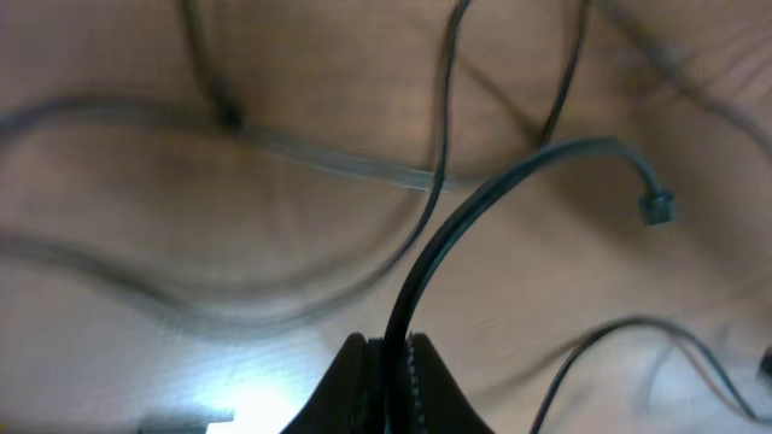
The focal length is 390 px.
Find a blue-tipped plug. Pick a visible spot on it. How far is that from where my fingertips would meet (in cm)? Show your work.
Where the fingertips would meet: pixel (384, 356), depth: about 9.5 cm
Blue-tipped plug: pixel (658, 203), depth: about 30.3 cm
Forward = object depth - fingertip depth = 30.3 - 9.5 = 20.8 cm
Right of the fingertips: about 21.1 cm
Down from the fingertips: about -4.5 cm
Straight-line distance = sqrt(forward^2 + right^2 + down^2) = sqrt(20.8^2 + 21.1^2 + (-4.5)^2) = 30.0 cm
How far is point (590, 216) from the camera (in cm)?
27.8
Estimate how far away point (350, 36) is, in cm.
21.8
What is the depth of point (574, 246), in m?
0.27
